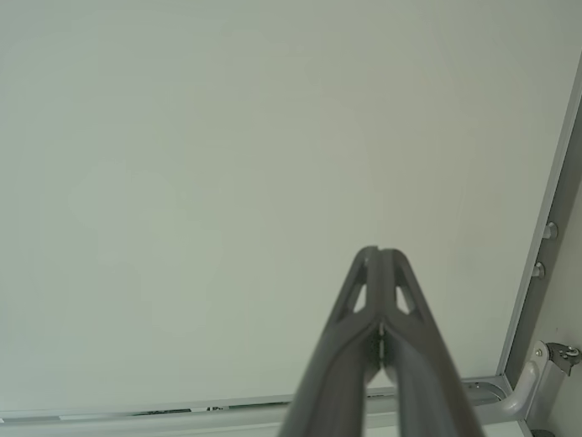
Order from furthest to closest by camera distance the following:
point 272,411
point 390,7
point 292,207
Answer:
point 272,411 → point 292,207 → point 390,7

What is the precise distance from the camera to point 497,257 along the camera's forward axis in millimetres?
792

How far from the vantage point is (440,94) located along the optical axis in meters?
0.624

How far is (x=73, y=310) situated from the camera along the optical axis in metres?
0.849

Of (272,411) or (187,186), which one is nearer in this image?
(187,186)

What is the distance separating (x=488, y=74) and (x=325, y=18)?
267 mm

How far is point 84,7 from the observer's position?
0.579 m

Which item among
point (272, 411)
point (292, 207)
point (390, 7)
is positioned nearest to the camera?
point (390, 7)

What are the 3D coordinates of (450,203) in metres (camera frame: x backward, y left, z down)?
(-0.728, -0.298, -0.029)

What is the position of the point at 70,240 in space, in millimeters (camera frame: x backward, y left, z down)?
(-770, 368, 38)

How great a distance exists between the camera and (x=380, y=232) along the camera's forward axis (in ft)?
2.499

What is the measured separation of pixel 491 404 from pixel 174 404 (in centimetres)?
73.8

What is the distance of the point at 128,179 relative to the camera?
0.709 m

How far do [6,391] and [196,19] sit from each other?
877 mm

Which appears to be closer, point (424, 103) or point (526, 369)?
point (424, 103)

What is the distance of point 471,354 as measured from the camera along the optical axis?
37.31 inches

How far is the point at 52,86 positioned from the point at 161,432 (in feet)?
2.436

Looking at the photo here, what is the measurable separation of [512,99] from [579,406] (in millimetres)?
639

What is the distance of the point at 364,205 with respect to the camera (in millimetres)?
733

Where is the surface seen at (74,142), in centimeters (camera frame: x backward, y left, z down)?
(-67.9, 31.9, -11.4)

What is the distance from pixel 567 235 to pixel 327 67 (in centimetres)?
60.9

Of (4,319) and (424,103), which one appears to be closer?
(424,103)

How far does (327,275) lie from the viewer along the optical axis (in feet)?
2.667
